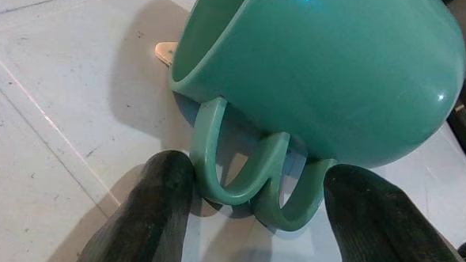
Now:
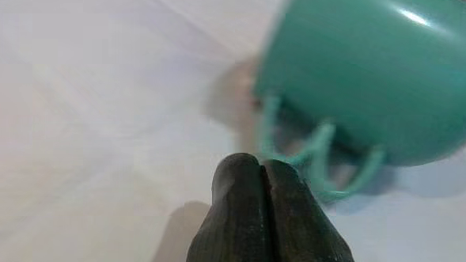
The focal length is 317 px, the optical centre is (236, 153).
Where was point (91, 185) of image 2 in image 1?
out of view
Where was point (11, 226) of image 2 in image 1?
out of view
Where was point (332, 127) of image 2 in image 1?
moved
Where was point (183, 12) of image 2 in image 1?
out of view
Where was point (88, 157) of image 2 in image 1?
out of view
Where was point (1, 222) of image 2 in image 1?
out of view
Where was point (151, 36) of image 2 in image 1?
out of view
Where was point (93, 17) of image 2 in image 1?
out of view
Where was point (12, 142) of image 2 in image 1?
out of view
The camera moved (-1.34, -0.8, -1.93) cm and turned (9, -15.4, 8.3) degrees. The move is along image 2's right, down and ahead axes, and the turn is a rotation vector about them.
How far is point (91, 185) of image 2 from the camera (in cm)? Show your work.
Same point in image 1: out of view, so can't triangulate
Estimated depth ≈ 11.9 cm
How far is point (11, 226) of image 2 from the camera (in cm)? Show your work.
Same point in image 1: out of view, so can't triangulate
Estimated depth ≈ 10.2 cm
